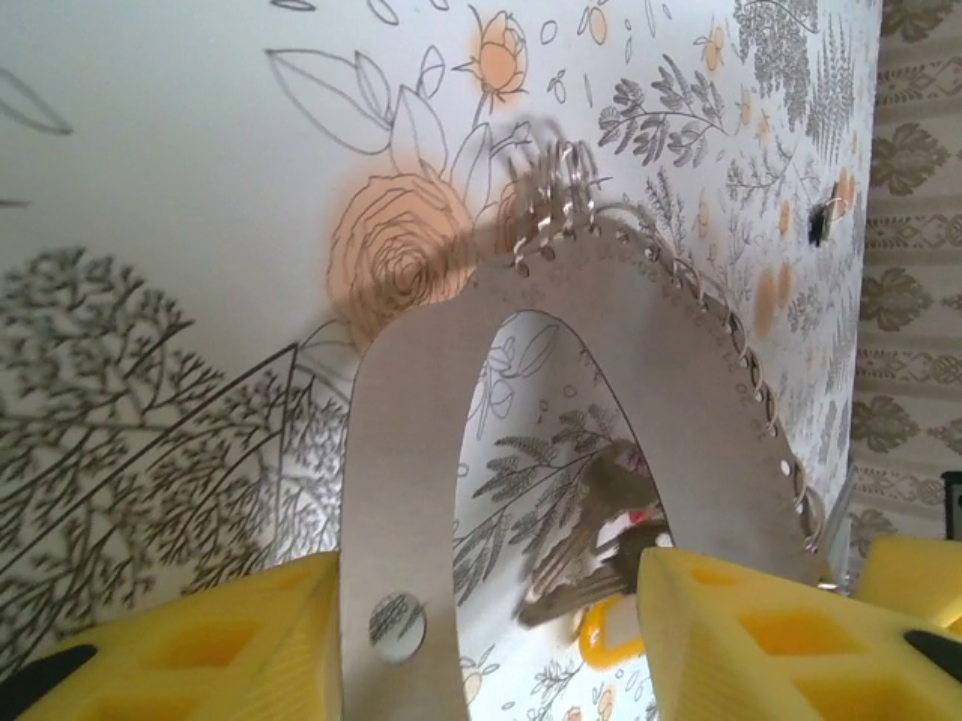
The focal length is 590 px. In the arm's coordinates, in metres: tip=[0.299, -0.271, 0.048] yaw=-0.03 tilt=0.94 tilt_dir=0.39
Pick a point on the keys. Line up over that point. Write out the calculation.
Keys: at (600, 549)
Where the gripper would land: (365, 527)
Error right in the picture ~ 0.093 m
Error up in the picture ~ -0.037 m
Picture right, in the arm's axes = (cos(yaw), sin(yaw)) = (cos(-0.03), sin(-0.03)) = (1.000, -0.030)
Picture up, in the arm's axes = (-sin(yaw), cos(yaw)) = (0.030, 1.000)
Move = error right * picture right + error up * picture up = 0.093 * (1.000, -0.030) + (-0.037) * (0.030, 1.000) = (0.092, -0.040) m
Goal = tip + move = (0.299, -0.271) + (0.092, -0.040) = (0.391, -0.311) m
Length of the move = sqrt(0.092**2 + (-0.040)**2) = 0.100 m
Lined up to begin with (within 0.02 m)? 0.100 >= 0.02, so no
